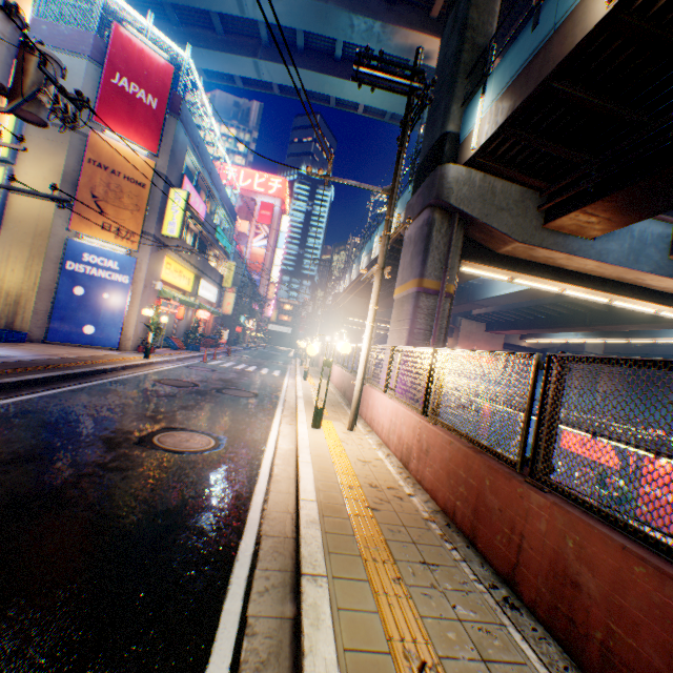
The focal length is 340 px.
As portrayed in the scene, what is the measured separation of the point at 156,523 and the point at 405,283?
39.6 ft

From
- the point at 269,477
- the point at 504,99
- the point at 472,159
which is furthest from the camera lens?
the point at 472,159

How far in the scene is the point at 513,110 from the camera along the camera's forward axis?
9.34 metres

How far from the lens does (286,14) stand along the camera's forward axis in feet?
72.9

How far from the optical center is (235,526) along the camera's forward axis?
377 cm

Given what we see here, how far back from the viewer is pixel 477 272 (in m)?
14.5

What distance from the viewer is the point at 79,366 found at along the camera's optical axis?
1024 centimetres

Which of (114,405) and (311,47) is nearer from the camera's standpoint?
(114,405)

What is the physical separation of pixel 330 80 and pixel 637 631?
3363cm

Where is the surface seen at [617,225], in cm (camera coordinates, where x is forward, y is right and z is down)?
(1151, 962, -379)

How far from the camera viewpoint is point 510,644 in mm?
2539

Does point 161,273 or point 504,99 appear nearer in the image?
point 504,99

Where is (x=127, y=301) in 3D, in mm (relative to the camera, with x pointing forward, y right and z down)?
(15703, -9741, -1644)

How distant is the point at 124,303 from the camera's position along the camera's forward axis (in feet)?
51.2

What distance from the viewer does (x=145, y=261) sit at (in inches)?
642

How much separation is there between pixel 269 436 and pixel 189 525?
147 inches

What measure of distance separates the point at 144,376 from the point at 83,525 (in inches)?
365

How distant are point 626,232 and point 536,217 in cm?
375

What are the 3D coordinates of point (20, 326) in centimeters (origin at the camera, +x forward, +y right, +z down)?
(1330, -1249, -39)

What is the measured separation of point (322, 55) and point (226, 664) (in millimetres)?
34546

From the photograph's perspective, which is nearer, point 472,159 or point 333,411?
point 333,411

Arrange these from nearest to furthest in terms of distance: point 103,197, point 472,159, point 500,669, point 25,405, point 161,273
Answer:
point 500,669 → point 25,405 → point 472,159 → point 103,197 → point 161,273

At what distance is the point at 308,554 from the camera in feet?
10.4
